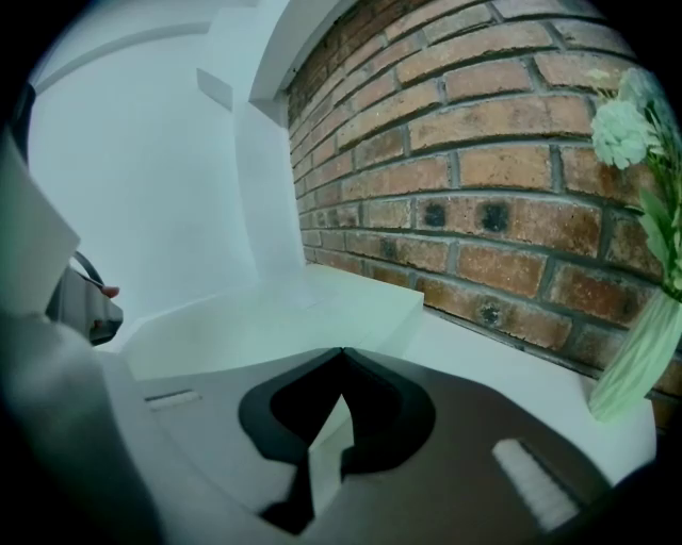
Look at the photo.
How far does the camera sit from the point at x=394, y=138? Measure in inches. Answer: 8.0 inches.
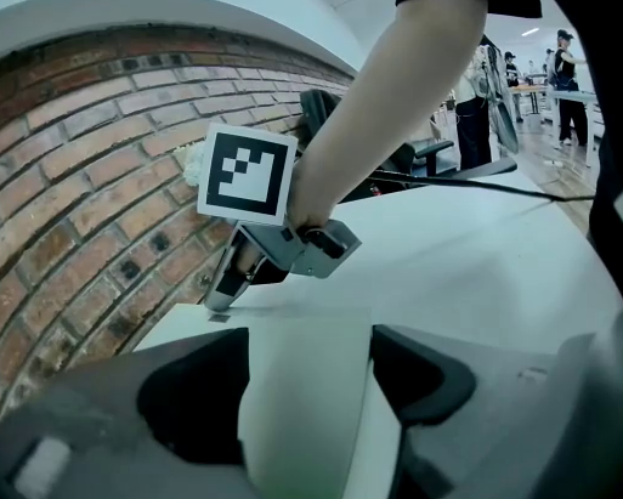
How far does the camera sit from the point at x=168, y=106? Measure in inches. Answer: 11.2 inches.
